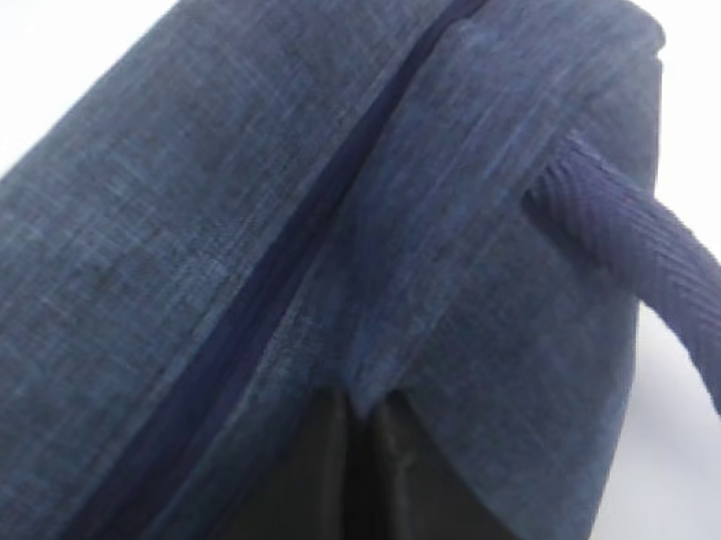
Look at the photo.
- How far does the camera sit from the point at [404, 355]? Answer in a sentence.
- The camera is separated from the point at [404, 355] by 4.5 inches.
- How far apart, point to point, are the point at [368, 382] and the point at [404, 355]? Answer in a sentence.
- Between the point at [368, 382] and the point at [404, 355], the distance is 0.3 inches.
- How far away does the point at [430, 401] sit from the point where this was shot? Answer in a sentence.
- The distance from the camera to the point at [430, 401] is 4.7 inches.
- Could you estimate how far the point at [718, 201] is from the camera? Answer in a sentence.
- The distance from the camera to the point at [718, 201] is 11.1 inches.
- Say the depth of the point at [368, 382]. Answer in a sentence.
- The distance between the lens and the point at [368, 382] is 4.6 inches.
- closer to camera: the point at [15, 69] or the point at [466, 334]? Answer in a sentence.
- Comparing the point at [15, 69] with the point at [466, 334], the nearer to the camera is the point at [466, 334].
